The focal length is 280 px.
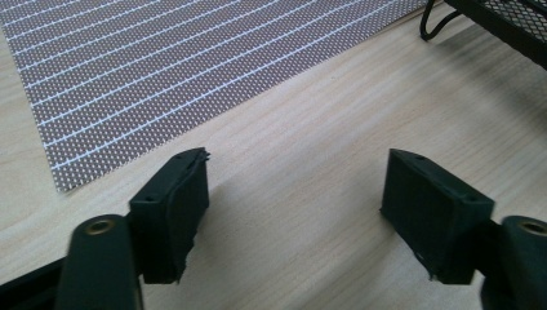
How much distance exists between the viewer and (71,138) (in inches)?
4.60

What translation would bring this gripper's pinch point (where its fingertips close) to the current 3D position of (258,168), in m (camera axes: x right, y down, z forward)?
(-0.016, -0.002, -0.002)

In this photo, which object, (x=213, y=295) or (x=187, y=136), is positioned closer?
(x=213, y=295)

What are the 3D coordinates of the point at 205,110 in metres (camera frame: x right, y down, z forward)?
(-0.030, -0.020, 0.124)

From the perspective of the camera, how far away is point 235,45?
142mm

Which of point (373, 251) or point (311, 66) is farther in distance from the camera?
point (311, 66)

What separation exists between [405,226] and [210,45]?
0.120 metres

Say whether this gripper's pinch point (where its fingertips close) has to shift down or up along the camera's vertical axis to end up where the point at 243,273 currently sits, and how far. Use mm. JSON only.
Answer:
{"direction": "down", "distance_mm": 32}

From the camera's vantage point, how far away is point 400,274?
94 mm

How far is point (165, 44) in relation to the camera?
0.143m

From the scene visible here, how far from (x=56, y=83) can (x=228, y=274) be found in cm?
12.0

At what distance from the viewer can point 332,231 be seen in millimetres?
100

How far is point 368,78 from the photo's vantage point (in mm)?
133

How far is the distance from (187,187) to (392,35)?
133 mm

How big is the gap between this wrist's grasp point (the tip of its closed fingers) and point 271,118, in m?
0.027

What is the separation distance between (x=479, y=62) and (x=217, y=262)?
15.3cm

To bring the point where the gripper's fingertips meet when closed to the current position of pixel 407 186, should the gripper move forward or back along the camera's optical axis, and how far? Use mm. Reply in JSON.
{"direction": "back", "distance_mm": 35}

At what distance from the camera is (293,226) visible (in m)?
0.101

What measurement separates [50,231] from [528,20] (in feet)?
0.641

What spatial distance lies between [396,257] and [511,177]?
0.196 feet

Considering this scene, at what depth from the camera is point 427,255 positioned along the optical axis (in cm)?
7.1

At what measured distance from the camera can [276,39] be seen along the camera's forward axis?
0.144 metres

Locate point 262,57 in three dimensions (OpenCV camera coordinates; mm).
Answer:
(-6, -48, 138)

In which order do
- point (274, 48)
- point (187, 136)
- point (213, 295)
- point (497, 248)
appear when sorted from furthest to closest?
point (274, 48) → point (187, 136) → point (213, 295) → point (497, 248)

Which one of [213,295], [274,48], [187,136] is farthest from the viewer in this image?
[274,48]

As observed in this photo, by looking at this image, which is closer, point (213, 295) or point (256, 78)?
point (213, 295)

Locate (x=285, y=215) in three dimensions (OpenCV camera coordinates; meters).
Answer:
(0.004, 0.022, 0.103)
